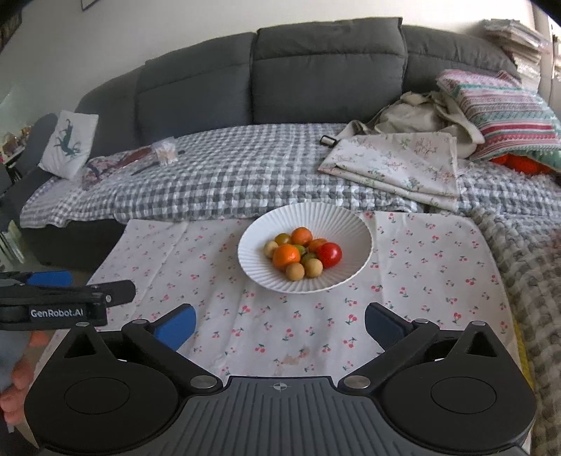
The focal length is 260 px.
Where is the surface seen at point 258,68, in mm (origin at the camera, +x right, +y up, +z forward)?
(-89, 683, 859)

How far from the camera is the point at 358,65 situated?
2.414ft

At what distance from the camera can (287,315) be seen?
0.36 meters

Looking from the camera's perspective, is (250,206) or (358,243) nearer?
(358,243)

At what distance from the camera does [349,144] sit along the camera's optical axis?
0.61 meters

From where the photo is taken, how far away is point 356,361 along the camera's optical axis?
0.940 feet

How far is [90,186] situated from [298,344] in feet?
3.15

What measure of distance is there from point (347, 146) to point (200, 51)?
2.754ft

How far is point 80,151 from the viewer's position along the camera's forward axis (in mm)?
1006

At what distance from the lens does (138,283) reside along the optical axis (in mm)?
446

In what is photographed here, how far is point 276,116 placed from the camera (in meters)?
0.90

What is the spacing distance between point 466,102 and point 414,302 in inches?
22.03

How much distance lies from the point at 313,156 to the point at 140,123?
929 mm

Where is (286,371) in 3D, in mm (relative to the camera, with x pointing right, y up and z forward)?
(7, -157, 292)

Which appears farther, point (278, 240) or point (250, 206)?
point (250, 206)

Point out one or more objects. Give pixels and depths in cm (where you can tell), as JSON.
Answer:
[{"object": "striped pillow", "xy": [508, 108]}, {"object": "orange mandarin", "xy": [286, 255], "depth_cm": 38.4}, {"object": "red tomato", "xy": [329, 255], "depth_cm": 38.0}, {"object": "cherry-print cloth", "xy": [421, 266], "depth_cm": 37.6}, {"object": "white ribbed bowl", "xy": [357, 228], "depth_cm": 42.4}]

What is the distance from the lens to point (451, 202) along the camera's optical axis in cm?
43.1

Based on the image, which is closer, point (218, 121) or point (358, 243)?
point (358, 243)
